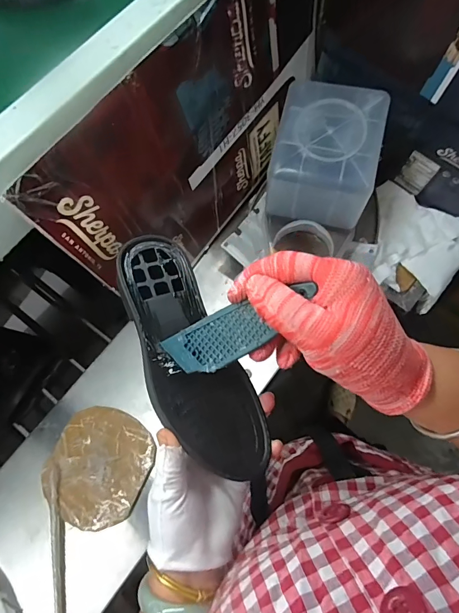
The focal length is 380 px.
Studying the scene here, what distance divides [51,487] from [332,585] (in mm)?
445

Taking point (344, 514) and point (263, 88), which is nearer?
point (344, 514)

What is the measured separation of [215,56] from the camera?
16.39 inches

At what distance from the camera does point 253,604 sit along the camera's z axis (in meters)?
0.23

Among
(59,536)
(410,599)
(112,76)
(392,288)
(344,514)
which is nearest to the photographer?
(410,599)

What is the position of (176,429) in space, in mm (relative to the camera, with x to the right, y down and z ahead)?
(-38, 88, 270)

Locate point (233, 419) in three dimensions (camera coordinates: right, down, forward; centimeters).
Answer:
(0.3, 8.7, 29.0)

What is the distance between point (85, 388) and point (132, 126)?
396 millimetres

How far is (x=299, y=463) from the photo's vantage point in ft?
1.44

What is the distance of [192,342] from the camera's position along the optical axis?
0.27m

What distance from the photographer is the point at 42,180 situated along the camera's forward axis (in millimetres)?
343

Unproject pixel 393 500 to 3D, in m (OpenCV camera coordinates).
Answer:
(0.110, 0.130, 0.252)

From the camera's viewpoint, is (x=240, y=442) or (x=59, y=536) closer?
(x=240, y=442)

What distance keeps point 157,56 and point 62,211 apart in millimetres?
174

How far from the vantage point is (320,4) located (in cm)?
52.0

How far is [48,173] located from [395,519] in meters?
0.39

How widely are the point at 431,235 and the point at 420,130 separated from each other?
6.54 inches

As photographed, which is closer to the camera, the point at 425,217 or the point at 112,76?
the point at 112,76

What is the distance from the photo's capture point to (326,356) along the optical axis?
8.46 inches

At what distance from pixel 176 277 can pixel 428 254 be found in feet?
1.52

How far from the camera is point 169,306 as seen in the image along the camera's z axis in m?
0.30

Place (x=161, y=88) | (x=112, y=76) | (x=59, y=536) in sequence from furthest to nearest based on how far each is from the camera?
1. (x=59, y=536)
2. (x=161, y=88)
3. (x=112, y=76)

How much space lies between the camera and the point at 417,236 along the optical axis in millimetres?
608
